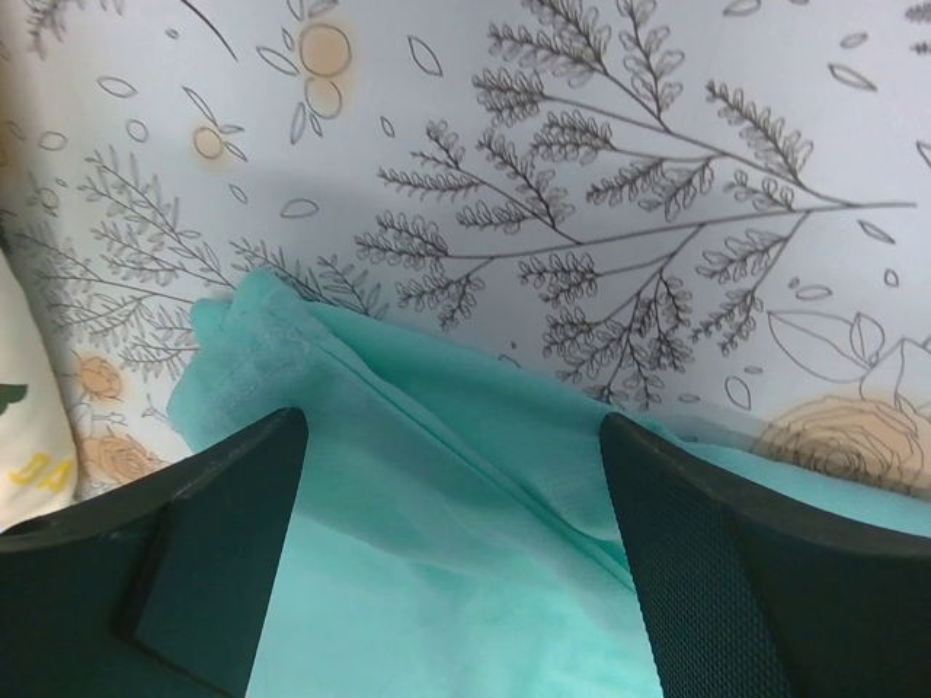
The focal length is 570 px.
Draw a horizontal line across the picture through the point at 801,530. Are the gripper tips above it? Yes.
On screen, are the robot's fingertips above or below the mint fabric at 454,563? The robot's fingertips appear above the mint fabric at 454,563 in the image.
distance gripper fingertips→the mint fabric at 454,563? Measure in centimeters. From the fingertips, the distance to the mint fabric at 454,563 comes to 4.7 centimeters.
